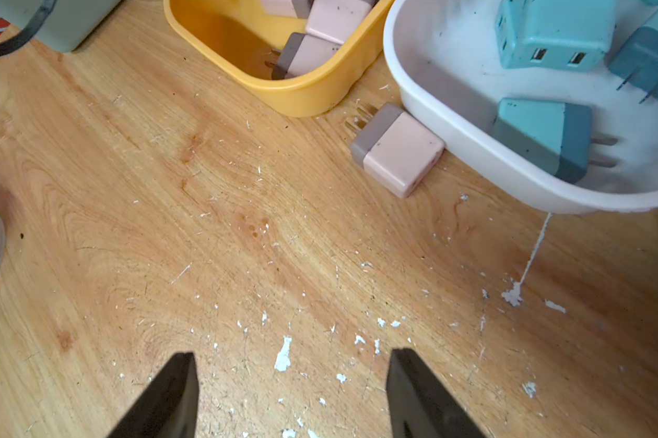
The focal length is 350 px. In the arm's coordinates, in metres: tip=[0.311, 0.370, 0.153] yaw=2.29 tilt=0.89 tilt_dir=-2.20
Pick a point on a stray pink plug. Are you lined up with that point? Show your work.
Stray pink plug: at (398, 149)
Going straight down, the gripper lands at: (351, 346)
Offset right in the picture ≈ 0.039 m
Offset up in the picture ≈ 0.107 m
Picture right, in the arm's axes = (cos(yaw), sin(yaw)) = (cos(2.29), sin(2.29)) = (-0.659, 0.752)
Picture up, in the arm's axes = (-sin(yaw), cos(yaw)) = (-0.752, -0.659)
Move = offset right × picture right + offset up × picture up = 0.039 × (-0.659, 0.752) + 0.107 × (-0.752, -0.659) = (-0.106, -0.041) m
New position = tip + move = (0.311, 0.370) + (-0.106, -0.041) = (0.205, 0.329) m
Distance to move = √((-0.106)² + (-0.041)²) = 0.114 m
Lined up (within 0.02 m)? 0.114 ≥ 0.02, so no
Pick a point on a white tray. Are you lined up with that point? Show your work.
White tray: at (441, 43)
Going straight down, the gripper lands at: (351, 346)
Offset right in the picture ≈ 0.079 m
Offset up in the picture ≈ 0.190 m
Picture right, in the arm's axes = (cos(yaw), sin(yaw)) = (cos(2.29), sin(2.29)) = (-0.659, 0.752)
Picture up, in the arm's axes = (-sin(yaw), cos(yaw)) = (-0.752, -0.659)
Move = offset right × picture right + offset up × picture up = 0.079 × (-0.659, 0.752) + 0.190 × (-0.752, -0.659) = (-0.195, -0.066) m
New position = tip + move = (0.311, 0.370) + (-0.195, -0.066) = (0.116, 0.304) m
Distance to move = √((-0.195)² + (-0.066)²) = 0.206 m
Lined up (within 0.02 m)? 0.206 ≥ 0.02, so no
